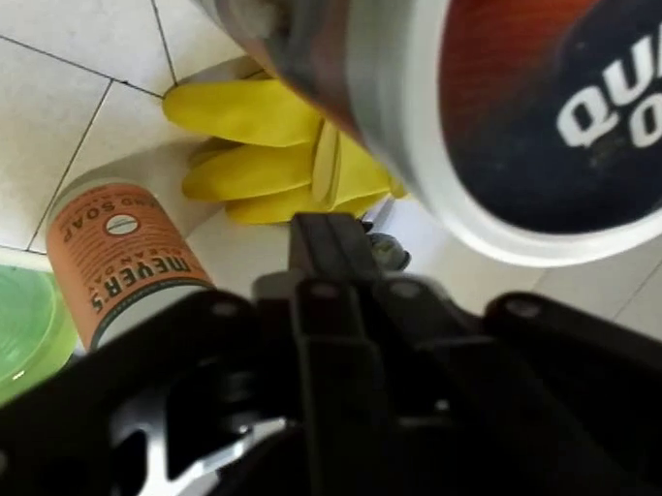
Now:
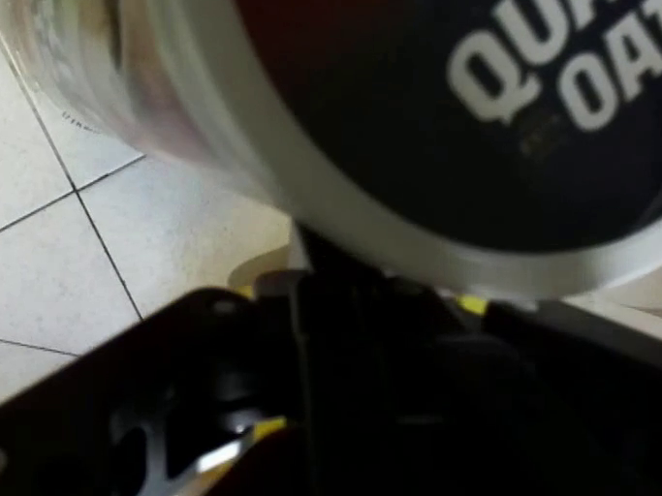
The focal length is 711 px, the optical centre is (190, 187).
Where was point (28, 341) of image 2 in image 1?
[59, 54]
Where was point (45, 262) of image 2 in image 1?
out of view
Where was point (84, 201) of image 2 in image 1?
out of view
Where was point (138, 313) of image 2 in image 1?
[164, 43]
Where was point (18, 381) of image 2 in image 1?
[45, 91]
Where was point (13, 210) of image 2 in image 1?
out of view
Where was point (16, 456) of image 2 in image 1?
on the gripper
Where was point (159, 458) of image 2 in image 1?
on the gripper
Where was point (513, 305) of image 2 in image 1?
on the gripper
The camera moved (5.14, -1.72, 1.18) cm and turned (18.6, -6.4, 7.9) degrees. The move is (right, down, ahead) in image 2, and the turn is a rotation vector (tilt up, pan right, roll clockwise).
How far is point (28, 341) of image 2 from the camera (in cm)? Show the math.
Match in image 1: (59, 54)
Lens distortion: small
With the camera's turn undone = (59, 54) rotated by (-18.6, 6.4, -7.9) degrees = (140, 300)
Shift in x = 140 - 28 = 112 px
Pixels from centre = 140 - 190 = -50 px
Depth = (focal length * move right - pixels from centre * move ahead) / shift = (711 * 5.14 - (-50) * 1.18) / 112 = (3654.54 - (-59)) / 112 = 3713.54 / 112 = 33.2 cm
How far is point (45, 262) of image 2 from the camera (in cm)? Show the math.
Match in image 1: out of view, so can't triangulate
Estimated depth ~ 32.8 cm
